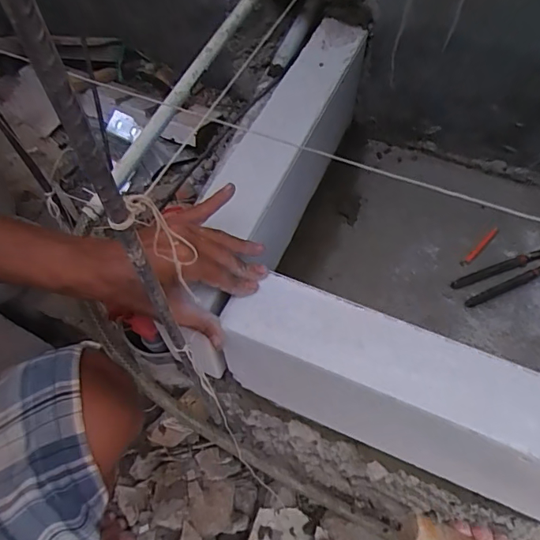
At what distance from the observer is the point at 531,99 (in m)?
0.680

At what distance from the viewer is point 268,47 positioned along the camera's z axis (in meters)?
0.824

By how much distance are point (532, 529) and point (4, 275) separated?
2.147 ft

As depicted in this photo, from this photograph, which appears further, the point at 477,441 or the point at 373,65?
the point at 373,65

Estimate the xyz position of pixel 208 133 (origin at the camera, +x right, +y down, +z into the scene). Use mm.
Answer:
(-110, -244, 805)

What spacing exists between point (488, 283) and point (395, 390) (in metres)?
0.380

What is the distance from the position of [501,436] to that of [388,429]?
137mm

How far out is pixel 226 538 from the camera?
0.740m

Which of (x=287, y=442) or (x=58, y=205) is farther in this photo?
(x=287, y=442)

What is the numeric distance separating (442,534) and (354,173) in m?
0.565

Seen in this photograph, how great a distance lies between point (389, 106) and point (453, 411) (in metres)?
0.574

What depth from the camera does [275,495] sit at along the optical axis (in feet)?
2.474

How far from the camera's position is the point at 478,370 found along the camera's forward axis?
409 mm

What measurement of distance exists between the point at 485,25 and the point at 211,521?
0.810 metres

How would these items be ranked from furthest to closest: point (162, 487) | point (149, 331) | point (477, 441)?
point (162, 487), point (149, 331), point (477, 441)

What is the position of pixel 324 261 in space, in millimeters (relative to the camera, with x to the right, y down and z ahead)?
(87, -13, 731)

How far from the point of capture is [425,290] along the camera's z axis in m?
0.712

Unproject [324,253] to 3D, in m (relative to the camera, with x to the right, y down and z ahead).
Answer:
(0.088, -0.028, 0.736)

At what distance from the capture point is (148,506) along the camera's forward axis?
71.7 cm

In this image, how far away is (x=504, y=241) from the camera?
0.734 metres

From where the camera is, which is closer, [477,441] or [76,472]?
[76,472]

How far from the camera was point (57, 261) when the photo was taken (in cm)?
42.2

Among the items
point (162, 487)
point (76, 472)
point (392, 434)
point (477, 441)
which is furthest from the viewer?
point (162, 487)
